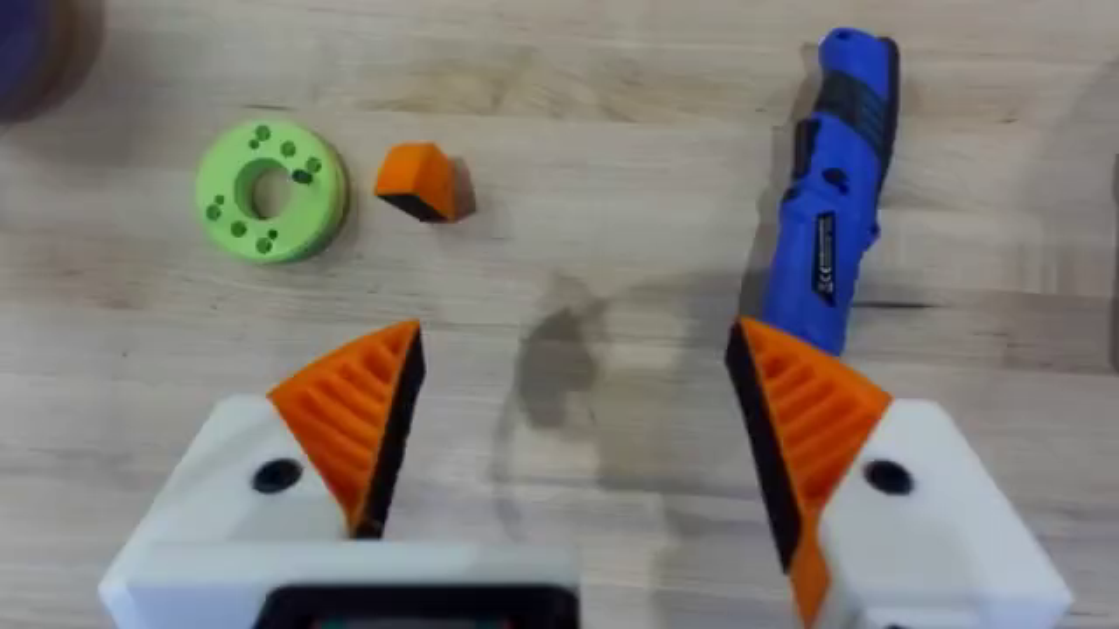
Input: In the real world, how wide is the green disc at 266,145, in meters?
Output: approx. 0.090 meters
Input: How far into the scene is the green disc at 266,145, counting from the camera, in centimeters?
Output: approx. 39.0 centimeters
